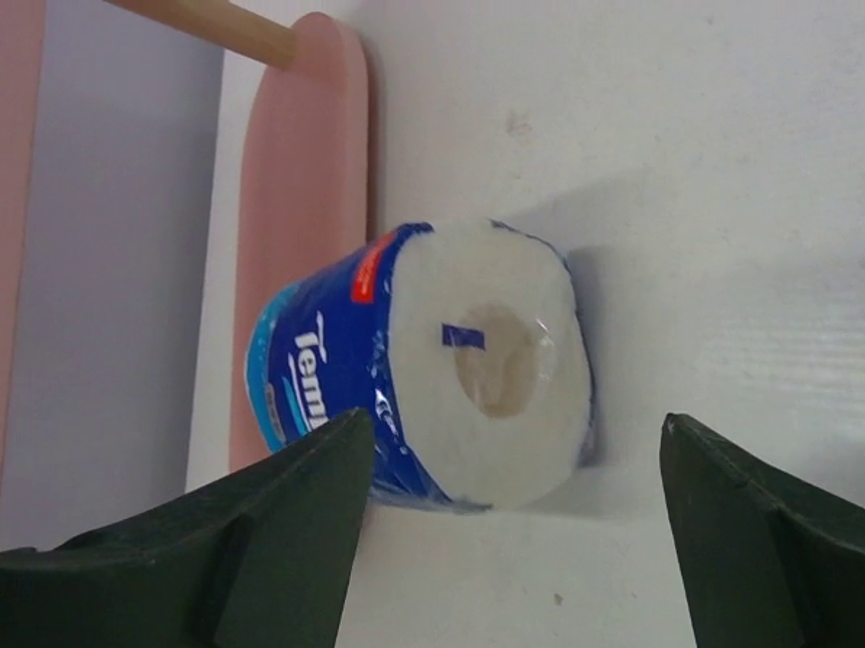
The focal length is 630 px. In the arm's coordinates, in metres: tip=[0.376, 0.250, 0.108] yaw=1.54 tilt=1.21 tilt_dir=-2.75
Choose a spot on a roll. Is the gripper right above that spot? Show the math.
Roll: pixel (423, 334)
Going straight down, the gripper lands at: (729, 429)
Gap right in the picture ≈ -0.058 m
Gap up in the picture ≈ 0.030 m
Picture right, in the arm's axes = (cos(yaw), sin(yaw)) = (cos(1.54), sin(1.54)) = (0.031, 1.000)
Picture up, in the arm's axes = (-sin(yaw), cos(yaw)) = (-1.000, 0.031)
Move = gap right × picture right + gap up × picture up = -0.058 × (0.031, 1.000) + 0.030 × (-1.000, 0.031) = (-0.032, -0.057) m
Goal = tip + move = (0.376, 0.250) + (-0.032, -0.057) = (0.344, 0.193) m
Length of the move = √((-0.032)² + (-0.057)²) = 0.065 m
Lined up (within 0.02 m)? 0.065 ≥ 0.02, so no
